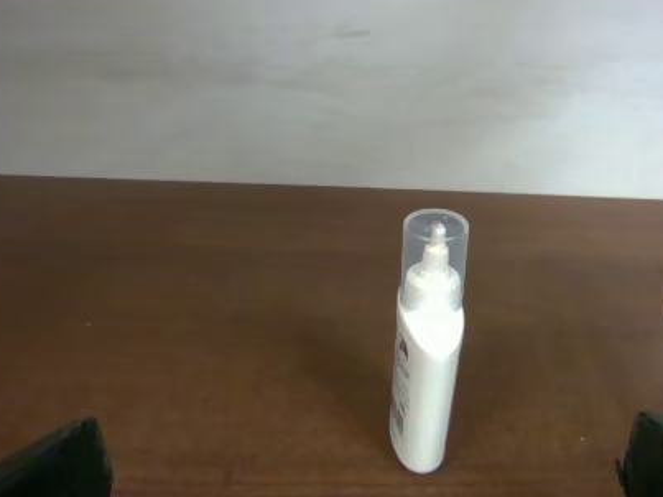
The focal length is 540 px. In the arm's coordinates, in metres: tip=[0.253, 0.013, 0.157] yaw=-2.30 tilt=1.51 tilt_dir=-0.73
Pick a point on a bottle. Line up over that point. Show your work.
Bottle: pixel (430, 313)
Going straight down, the gripper lands: below the picture
Error right in the picture ≈ 0.028 m
Error up in the picture ≈ 0.134 m
Picture right, in the arm's axes = (cos(yaw), sin(yaw)) = (cos(-2.30), sin(-2.30)) = (-0.666, -0.746)
Picture up, in the arm's axes = (-sin(yaw), cos(yaw)) = (0.746, -0.666)
Move = error right × picture right + error up × picture up = 0.028 × (-0.666, -0.746) + 0.134 × (0.746, -0.666) = (0.081, -0.110) m
Goal = tip + move = (0.253, 0.013) + (0.081, -0.110) = (0.334, -0.097) m
Distance to move = √(0.081² + (-0.110)²) = 0.137 m
Lined up before the move (within 0.02 m)? 0.137 ≥ 0.02, so no
